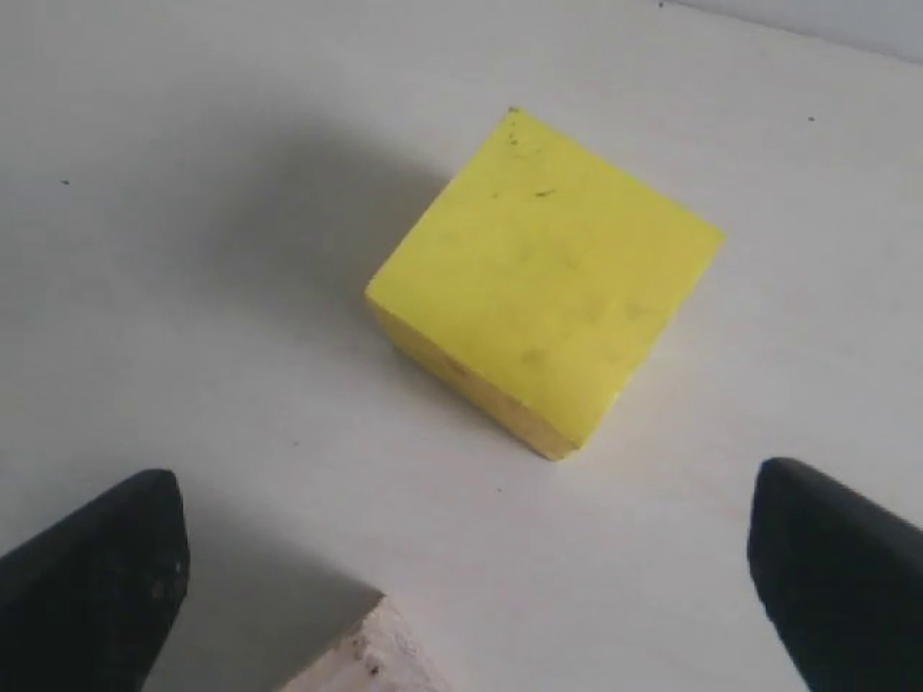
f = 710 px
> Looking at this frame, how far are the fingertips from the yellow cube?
0.059m
